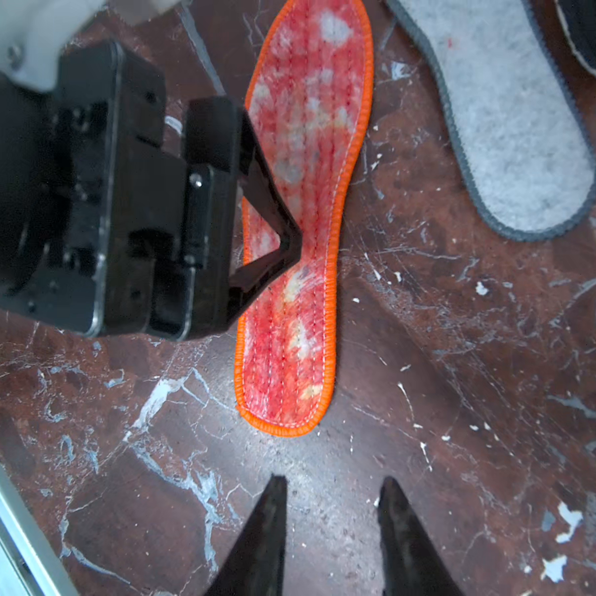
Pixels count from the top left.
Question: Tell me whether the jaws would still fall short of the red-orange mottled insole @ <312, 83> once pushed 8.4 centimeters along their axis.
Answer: Yep

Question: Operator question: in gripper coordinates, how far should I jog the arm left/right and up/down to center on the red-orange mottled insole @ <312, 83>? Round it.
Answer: 0.01 meters left, 0.11 meters up

